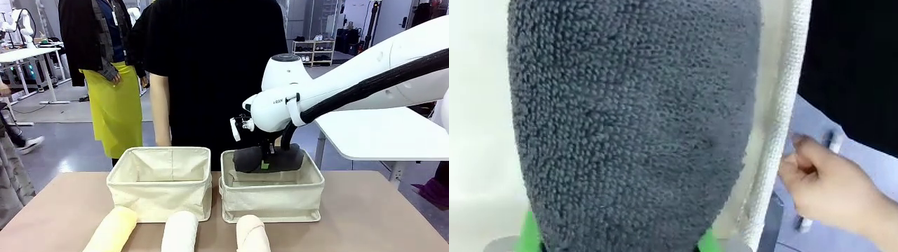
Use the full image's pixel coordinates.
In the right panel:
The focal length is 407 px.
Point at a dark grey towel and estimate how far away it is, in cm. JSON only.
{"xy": [634, 116], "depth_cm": 8.7}
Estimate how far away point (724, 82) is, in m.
0.091
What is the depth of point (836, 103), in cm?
37.9
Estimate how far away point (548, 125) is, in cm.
8.7
